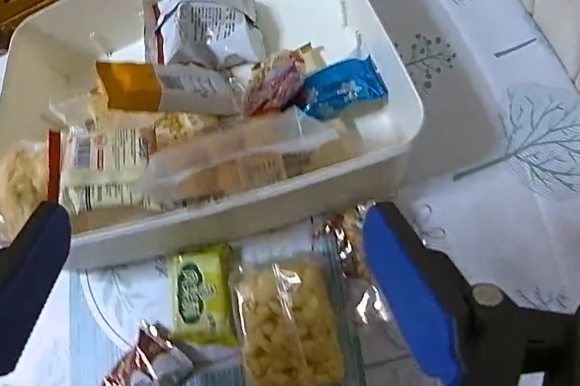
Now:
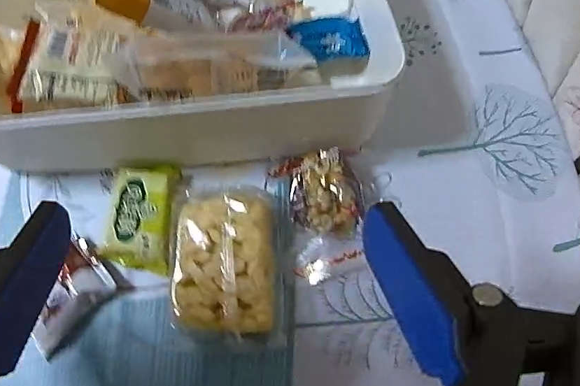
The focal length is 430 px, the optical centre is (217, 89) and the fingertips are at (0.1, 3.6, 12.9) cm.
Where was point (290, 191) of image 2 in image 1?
[337, 248]
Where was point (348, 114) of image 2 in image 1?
[378, 171]
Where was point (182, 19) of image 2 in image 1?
[197, 96]
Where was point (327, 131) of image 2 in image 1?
[362, 185]
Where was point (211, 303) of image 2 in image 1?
[284, 368]
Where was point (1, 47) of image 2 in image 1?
[28, 166]
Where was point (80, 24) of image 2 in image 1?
[99, 124]
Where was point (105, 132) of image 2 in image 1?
[151, 234]
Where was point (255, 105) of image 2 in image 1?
[286, 191]
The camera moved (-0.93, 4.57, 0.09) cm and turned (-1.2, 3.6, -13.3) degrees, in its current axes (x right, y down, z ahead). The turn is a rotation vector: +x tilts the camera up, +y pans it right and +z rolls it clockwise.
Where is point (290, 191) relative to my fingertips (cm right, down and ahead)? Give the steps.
In image 1: (337, 248)
Lens distortion: too large to triangulate
Estimated depth ≈ 25.5 cm
Right of the camera ≈ 4.5 cm
Down from the camera ≈ 6.2 cm
From the fingertips = (right, down, depth) - fingertips = (4.5, 6.2, 25.5) - (0.1, 3.6, 12.9) = (4.4, 2.6, 12.6) cm
Is that point where the fingertips would close? no
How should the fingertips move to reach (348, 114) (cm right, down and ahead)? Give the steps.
In image 1: (378, 171)
Lens distortion: too large to triangulate
Estimated depth ≈ 22.8 cm
Right of the camera ≈ 7.2 cm
Down from the camera ≈ 1.4 cm
From the fingertips = (right, down, depth) - fingertips = (7.2, 1.4, 22.8) - (0.1, 3.6, 12.9) = (7.1, -2.2, 9.9) cm
Is that point where the fingertips would close? no
